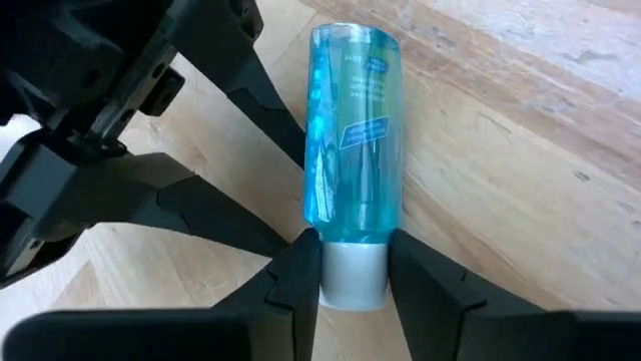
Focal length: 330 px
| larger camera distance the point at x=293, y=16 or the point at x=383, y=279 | point at x=293, y=16 |
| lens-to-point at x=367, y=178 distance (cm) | 10.1 |
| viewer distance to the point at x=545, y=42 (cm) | 10.8 |
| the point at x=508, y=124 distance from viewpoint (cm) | 10.7 |
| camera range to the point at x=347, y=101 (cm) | 10.3 |
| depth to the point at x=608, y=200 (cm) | 9.1 |
